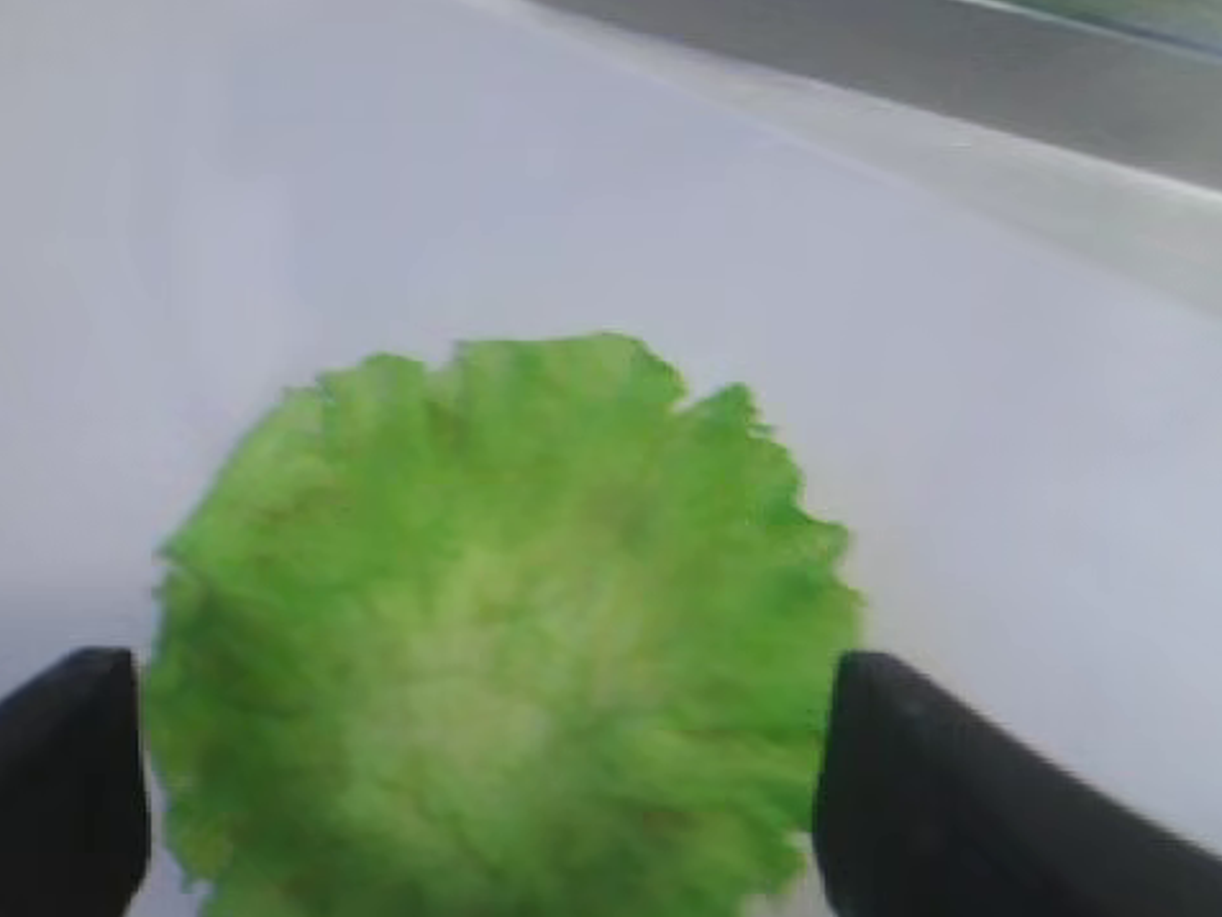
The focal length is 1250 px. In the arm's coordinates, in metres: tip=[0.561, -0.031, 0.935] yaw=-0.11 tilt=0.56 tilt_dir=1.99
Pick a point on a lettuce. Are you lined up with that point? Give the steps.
Lettuce: pixel (511, 613)
Going straight down, the gripper lands at: (626, 694)
Error right in the image ≈ -0.018 m
Error up in the image ≈ 0.012 m
Image right, in the arm's axes = (cos(yaw), sin(yaw)) = (cos(-0.11), sin(-0.11)) = (0.994, -0.110)
Image up, in the arm's axes = (-sin(yaw), cos(yaw)) = (0.110, 0.994)
Move = error right * image right + error up * image up = -0.018 * (0.994, -0.110) + 0.012 * (0.110, 0.994) = (-0.017, 0.014) m
Target = tip + move = (0.561, -0.031) + (-0.017, 0.014) = (0.544, -0.017) m
Distance to move = sqrt((-0.017)^2 + 0.014^2) = 0.022 m
Lined up (within 0.02 m)? 0.022 >= 0.02, so no
